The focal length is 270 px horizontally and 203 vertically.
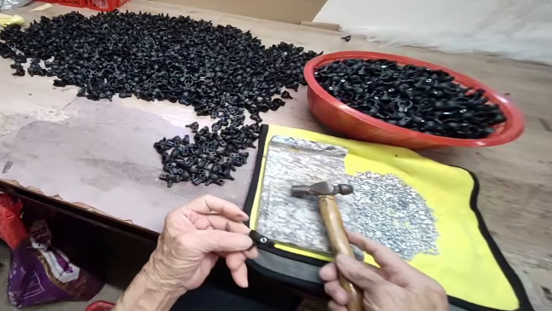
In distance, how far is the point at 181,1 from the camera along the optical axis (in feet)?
2.719

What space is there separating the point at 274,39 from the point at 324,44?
0.145 m

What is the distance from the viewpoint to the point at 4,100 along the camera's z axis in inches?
13.10

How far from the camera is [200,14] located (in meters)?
0.813

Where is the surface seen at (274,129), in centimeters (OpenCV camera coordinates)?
(-0.3, -6.0, 50.4)

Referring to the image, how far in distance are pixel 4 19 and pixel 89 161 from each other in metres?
0.663

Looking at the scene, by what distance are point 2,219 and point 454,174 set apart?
74.5 centimetres

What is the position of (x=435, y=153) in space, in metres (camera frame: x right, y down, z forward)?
(0.248, -0.007, 0.627)

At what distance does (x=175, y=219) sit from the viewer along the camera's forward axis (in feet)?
0.842

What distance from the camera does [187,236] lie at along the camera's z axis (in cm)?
23.4

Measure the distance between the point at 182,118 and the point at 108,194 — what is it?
0.739 feet

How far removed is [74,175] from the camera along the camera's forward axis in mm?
303

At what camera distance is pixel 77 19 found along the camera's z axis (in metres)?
0.570

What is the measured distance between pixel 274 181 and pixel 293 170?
0.141 ft

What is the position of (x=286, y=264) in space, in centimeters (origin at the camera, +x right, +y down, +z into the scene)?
(0.7, 16.0, 34.3)

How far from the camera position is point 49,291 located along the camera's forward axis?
588 mm

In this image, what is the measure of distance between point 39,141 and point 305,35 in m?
0.846

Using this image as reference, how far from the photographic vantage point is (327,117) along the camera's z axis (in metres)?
0.521
